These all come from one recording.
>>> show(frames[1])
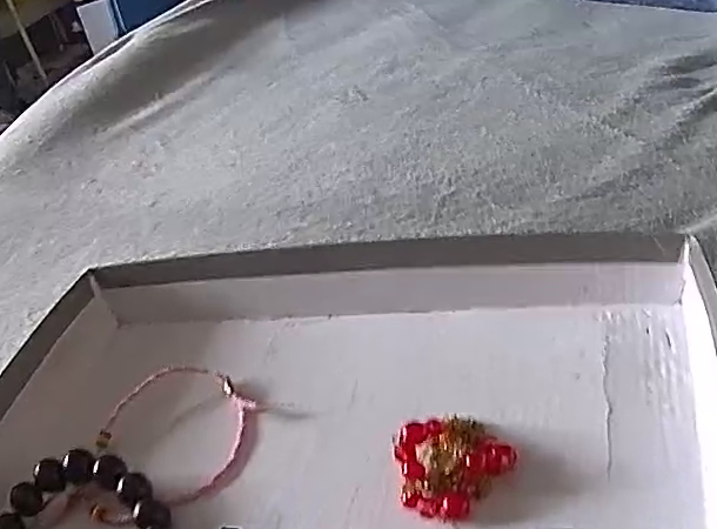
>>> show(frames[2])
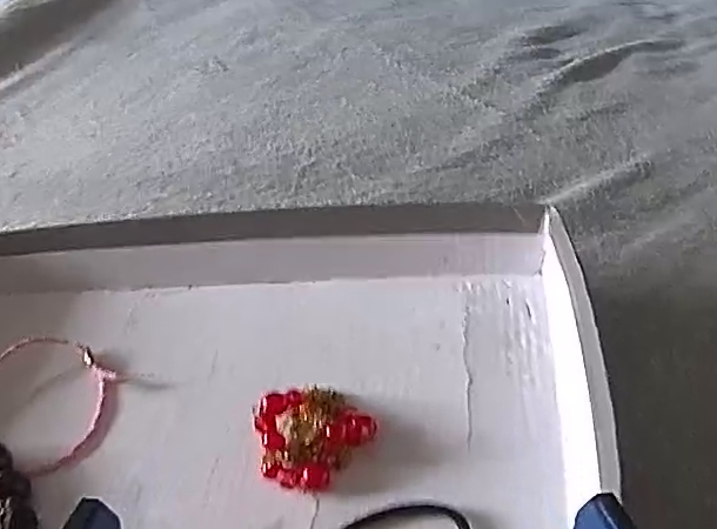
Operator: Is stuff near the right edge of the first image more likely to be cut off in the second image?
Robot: No
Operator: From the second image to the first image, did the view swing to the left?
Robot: Yes
